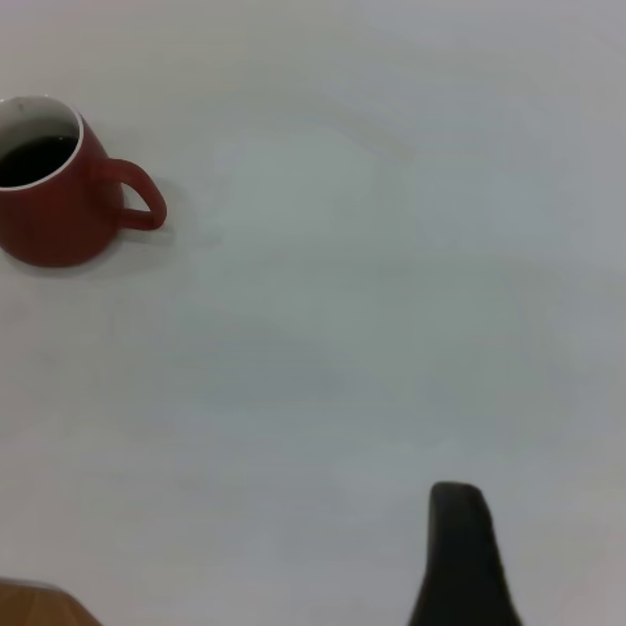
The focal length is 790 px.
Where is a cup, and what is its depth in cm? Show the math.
Location: (44, 215)
Opposite edges: (19, 97), (93, 256)
Span in the image = √((93 − 19)² + (256 − 97)²) = 175 px
True span ≈ 11.4 cm
Distance from the camera = focal length × true span / span in the image = 790 × 11.4 / 175 = 51.5 cm
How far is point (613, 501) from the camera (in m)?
0.484
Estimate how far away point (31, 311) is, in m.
0.550
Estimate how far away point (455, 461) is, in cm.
49.6
